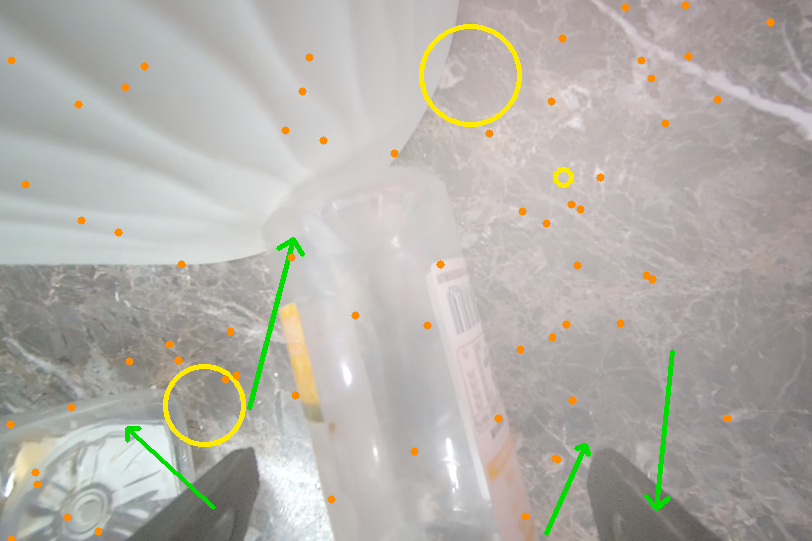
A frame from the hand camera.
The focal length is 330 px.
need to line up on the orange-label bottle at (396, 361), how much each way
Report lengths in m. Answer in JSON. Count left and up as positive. {"left_m": 0.00, "up_m": 0.03}
